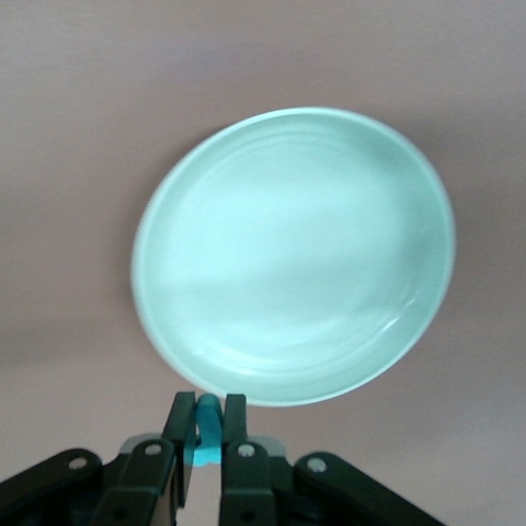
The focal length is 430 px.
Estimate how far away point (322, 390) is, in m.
0.30
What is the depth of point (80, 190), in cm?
25.5
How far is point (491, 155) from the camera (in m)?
0.27
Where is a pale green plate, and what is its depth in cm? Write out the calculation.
Pixel: (295, 247)
Edge pixels: (137, 309), (448, 205)
Size in pixels = √((448 − 137)² + (309 − 205)²) = 328 px
Real size ≈ 19.8 cm
Distance = focal length × real size ÷ size in pixels = 430 × 19.8 ÷ 328 = 26.0 cm
